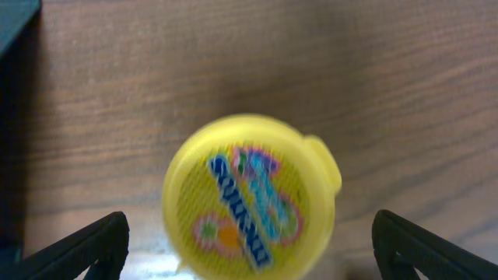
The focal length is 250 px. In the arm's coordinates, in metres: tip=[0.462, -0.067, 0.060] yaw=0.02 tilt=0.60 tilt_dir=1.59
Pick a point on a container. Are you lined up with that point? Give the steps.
Container: pixel (251, 189)
Going straight down, the gripper lands at: (246, 231)
Error right in the image ~ 0.001 m
Error up in the image ~ 0.017 m
Image right, in the arm's axes = (cos(yaw), sin(yaw)) = (cos(0.02), sin(0.02)) = (1.000, 0.020)
Image up, in the arm's axes = (-sin(yaw), cos(yaw)) = (-0.020, 1.000)
Move = error right * image right + error up * image up = 0.001 * (1.000, 0.020) + 0.017 * (-0.020, 1.000) = (0.001, 0.017) m
Target = tip + move = (0.462, -0.067) + (0.001, 0.017) = (0.463, -0.050) m
Distance to move = sqrt(0.001**2 + 0.017**2) = 0.017 m
Lined up (within 0.02 m)? 0.017 < 0.02, so yes
